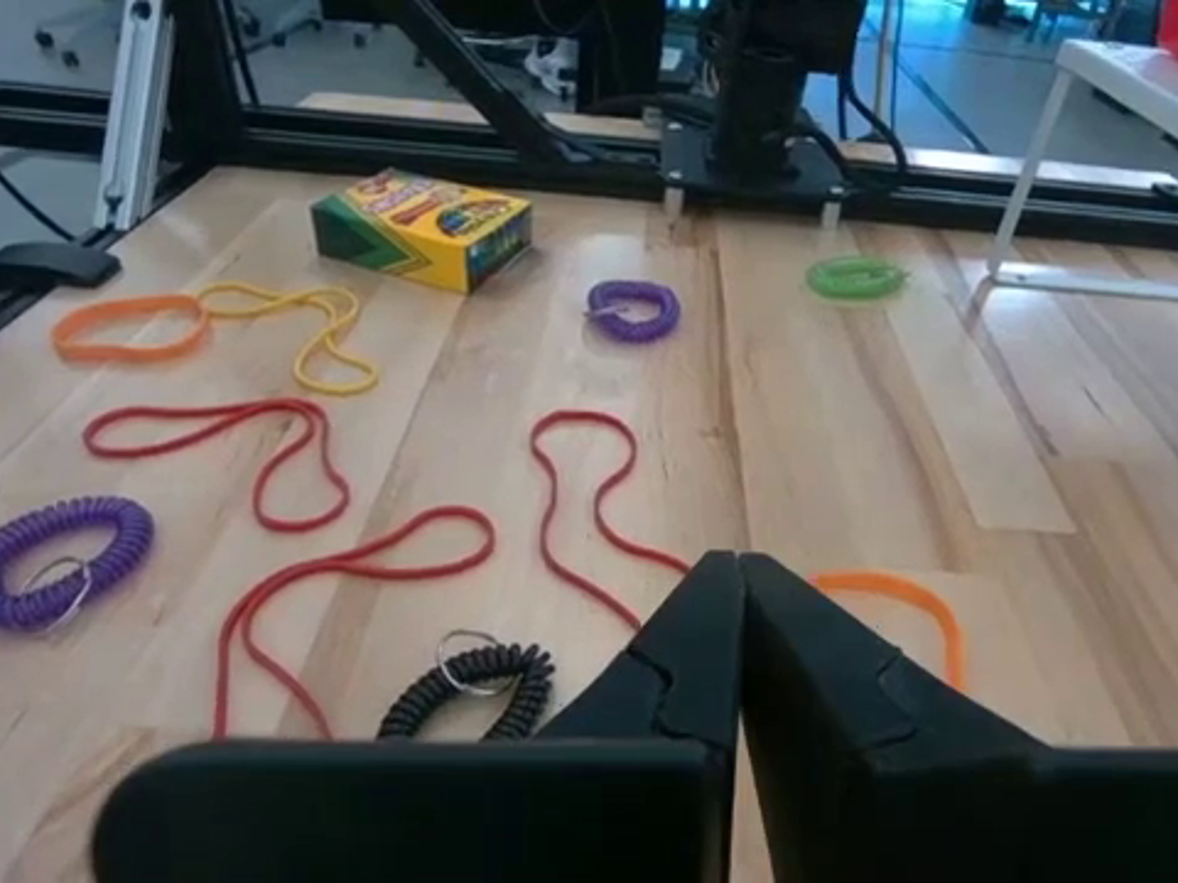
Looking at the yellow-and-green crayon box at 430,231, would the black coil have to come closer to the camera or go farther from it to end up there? Farther
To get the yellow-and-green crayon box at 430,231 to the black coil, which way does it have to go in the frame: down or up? Down
